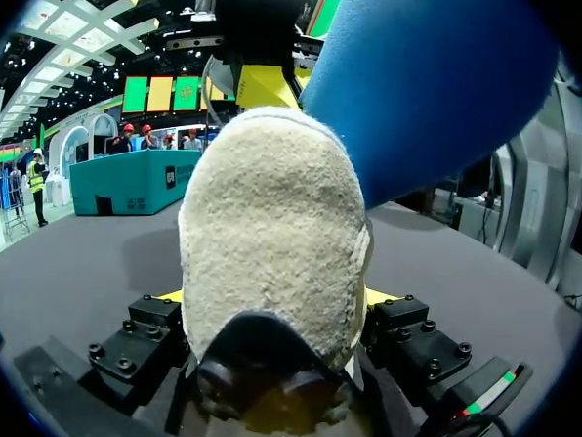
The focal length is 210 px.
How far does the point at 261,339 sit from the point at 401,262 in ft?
0.74

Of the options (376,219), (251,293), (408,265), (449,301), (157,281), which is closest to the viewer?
(251,293)

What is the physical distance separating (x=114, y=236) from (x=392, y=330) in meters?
0.39

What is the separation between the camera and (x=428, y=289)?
0.16 m

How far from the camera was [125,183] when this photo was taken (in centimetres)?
33.5

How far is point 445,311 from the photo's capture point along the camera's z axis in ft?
0.42

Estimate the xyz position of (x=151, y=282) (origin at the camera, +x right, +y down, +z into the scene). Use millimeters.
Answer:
(-137, 64, 164)

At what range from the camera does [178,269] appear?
0.637ft

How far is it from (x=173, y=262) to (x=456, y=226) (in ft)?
6.64

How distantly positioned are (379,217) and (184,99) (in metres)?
4.75

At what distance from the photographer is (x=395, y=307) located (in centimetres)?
7.3

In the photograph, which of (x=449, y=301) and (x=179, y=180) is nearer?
(x=449, y=301)

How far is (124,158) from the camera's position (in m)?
0.32

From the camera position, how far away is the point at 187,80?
340.6 centimetres

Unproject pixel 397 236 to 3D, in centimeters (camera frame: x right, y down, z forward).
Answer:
(17.2, 2.9, 30.1)

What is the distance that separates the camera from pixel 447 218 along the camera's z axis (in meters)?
1.77

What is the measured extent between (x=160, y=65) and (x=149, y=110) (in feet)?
3.92

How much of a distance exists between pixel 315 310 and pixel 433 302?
0.535ft

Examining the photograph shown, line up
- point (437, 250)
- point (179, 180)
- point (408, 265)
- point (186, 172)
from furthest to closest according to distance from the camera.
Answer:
point (186, 172)
point (179, 180)
point (437, 250)
point (408, 265)

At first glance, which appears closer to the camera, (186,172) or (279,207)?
(279,207)

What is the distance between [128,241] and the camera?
0.24 m

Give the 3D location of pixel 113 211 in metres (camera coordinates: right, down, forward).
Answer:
(-0.408, -0.012, 0.347)

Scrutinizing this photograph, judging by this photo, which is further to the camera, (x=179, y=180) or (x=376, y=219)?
(x=179, y=180)
